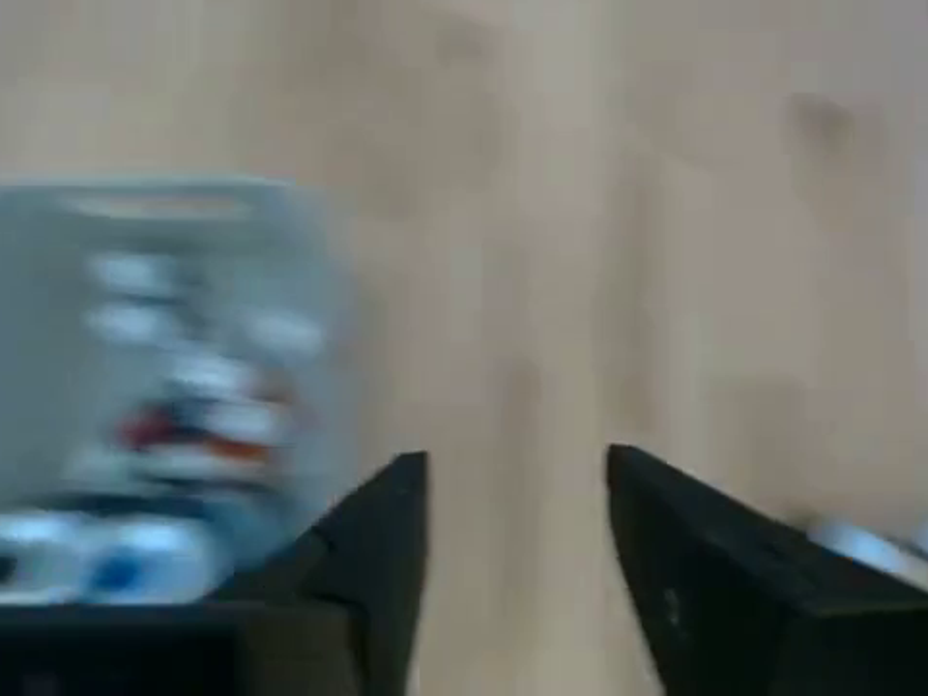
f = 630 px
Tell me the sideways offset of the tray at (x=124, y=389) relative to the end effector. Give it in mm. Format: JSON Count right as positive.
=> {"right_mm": -165}
